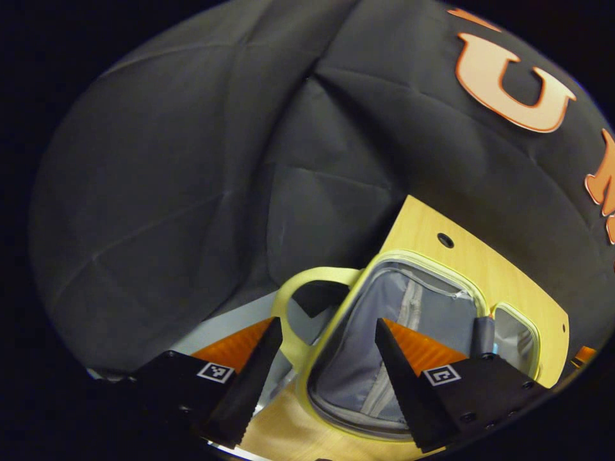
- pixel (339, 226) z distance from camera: 73.2cm
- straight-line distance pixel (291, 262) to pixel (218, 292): 35.2cm
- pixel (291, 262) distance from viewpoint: 88.5cm
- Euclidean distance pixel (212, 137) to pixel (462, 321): 62.4cm
